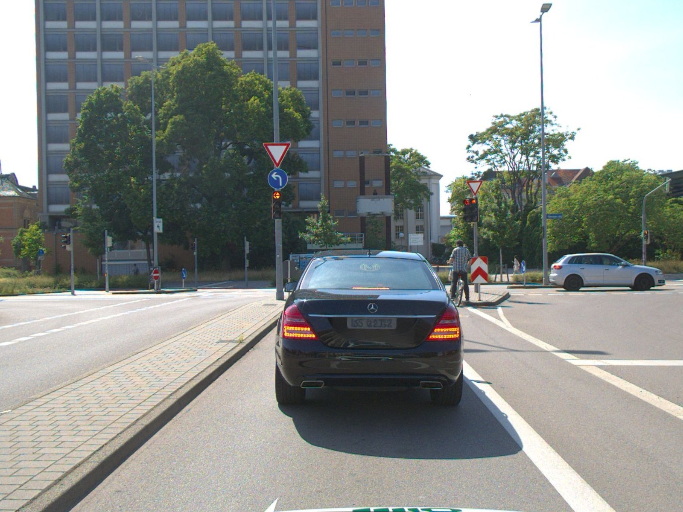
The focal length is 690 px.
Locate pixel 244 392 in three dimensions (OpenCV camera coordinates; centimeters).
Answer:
(-104, 140, 749)

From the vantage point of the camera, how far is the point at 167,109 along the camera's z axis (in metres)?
59.5

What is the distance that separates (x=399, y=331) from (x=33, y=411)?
3267mm

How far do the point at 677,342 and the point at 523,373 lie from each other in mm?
4665

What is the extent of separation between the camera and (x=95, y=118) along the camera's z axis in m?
57.7

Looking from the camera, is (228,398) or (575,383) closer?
(228,398)

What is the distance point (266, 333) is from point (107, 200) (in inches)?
2183

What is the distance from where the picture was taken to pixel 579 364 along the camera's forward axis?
9.50 metres

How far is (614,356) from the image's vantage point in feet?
33.7

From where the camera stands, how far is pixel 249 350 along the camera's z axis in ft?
34.8

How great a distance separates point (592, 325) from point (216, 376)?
30.5 feet

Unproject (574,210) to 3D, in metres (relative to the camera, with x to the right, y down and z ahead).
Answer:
(17.72, -3.25, 51.62)

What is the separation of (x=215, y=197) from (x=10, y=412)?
191 ft

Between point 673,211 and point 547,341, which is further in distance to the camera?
point 673,211

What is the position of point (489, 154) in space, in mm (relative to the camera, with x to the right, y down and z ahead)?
(17125, -11227, 79097)

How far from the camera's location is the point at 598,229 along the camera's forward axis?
4899 cm

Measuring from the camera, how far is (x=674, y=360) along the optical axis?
972 cm

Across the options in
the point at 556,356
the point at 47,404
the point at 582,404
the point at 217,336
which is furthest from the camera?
the point at 217,336

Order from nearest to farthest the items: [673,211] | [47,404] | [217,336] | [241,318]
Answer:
[47,404], [217,336], [241,318], [673,211]

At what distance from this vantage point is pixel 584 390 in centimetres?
769

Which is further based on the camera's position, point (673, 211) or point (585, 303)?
point (673, 211)

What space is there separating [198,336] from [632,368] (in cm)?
678

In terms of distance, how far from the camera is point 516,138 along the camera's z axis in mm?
70913
